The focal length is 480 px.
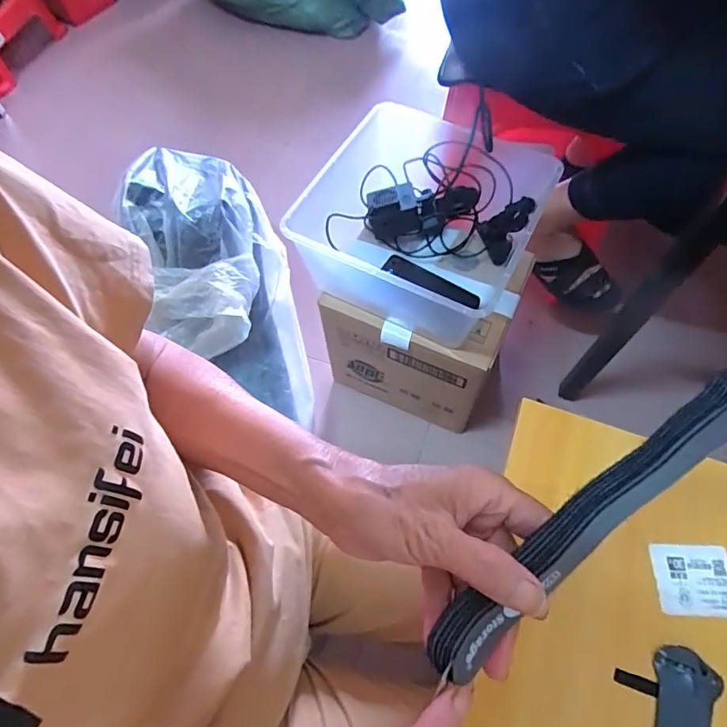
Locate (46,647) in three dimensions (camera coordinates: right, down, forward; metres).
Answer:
(-0.121, 0.108, 0.190)

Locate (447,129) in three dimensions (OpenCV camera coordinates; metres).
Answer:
(0.127, -0.356, 0.726)

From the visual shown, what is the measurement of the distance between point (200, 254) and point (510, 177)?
1.829 ft

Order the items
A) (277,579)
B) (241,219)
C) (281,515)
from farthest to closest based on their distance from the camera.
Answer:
(241,219) → (281,515) → (277,579)

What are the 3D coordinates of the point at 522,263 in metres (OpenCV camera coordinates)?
(0.258, -0.163, 0.779)

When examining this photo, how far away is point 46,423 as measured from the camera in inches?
7.83

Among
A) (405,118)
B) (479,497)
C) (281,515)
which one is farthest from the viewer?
(405,118)

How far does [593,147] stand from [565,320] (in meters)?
0.342

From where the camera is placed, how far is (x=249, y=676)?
1.113 ft

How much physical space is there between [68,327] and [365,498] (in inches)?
6.01

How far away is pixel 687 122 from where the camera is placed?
23.37 inches

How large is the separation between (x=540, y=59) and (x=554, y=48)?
2.0cm

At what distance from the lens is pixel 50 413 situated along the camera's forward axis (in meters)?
0.201

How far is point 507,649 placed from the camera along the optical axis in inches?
8.68

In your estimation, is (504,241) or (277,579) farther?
(504,241)

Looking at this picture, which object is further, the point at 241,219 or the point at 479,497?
the point at 241,219

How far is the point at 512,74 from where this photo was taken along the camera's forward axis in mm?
658

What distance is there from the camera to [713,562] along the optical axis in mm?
373

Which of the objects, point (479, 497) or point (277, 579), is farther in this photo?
point (277, 579)

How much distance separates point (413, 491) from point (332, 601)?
29.3 cm

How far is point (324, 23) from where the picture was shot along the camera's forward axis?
5.105 ft

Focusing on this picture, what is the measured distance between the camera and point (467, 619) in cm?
21.2

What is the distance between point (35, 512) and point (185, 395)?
136 millimetres
